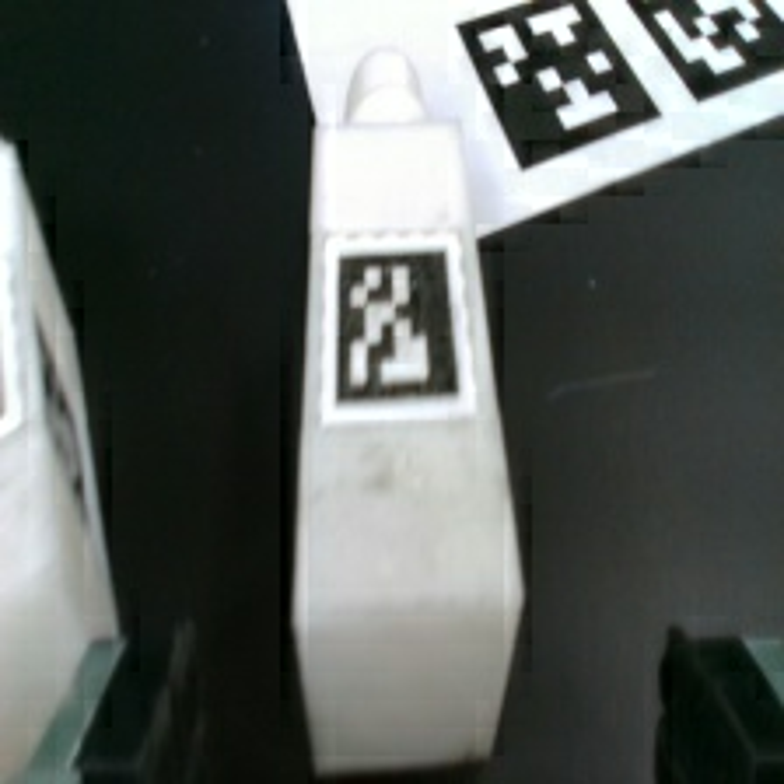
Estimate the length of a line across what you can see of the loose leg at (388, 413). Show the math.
Actual span ≈ 2.9 cm
Edges: (306, 413), (498, 413)
Apparent span = 498 − 306 = 192 px
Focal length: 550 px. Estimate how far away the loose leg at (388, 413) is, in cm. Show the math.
Distance = focal length × actual span / apparent span = 550 × 2.9 / 192 = 8.3 cm
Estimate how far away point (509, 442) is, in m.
0.119
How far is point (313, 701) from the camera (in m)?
0.079
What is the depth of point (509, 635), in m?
0.075
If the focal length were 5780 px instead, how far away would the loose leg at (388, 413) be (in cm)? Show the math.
Distance = focal length × actual span / apparent span = 5780 × 2.9 / 192 = 87.3 cm
